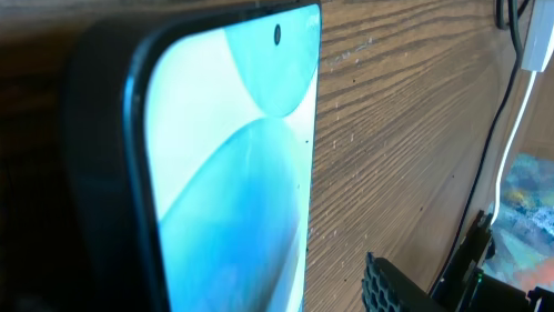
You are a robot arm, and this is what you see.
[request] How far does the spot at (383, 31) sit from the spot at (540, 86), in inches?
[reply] 33.2in
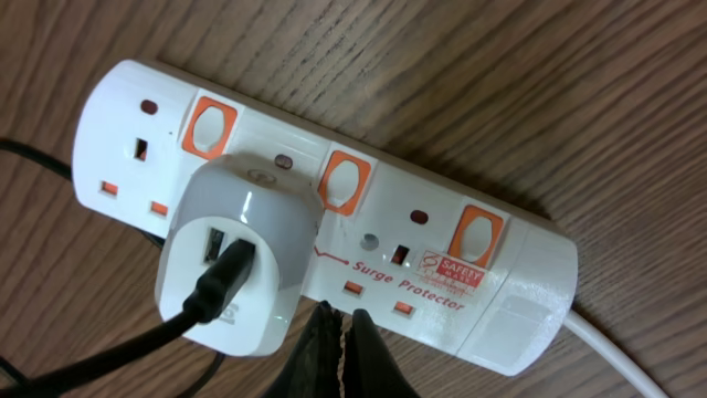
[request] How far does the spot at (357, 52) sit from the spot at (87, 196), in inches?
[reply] 5.0in
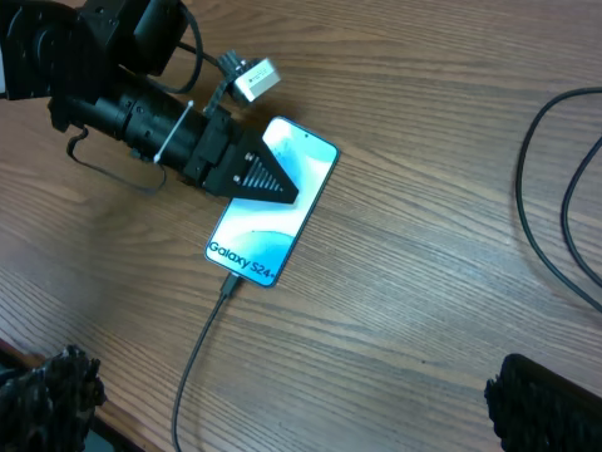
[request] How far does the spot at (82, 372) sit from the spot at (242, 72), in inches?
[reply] 12.1in
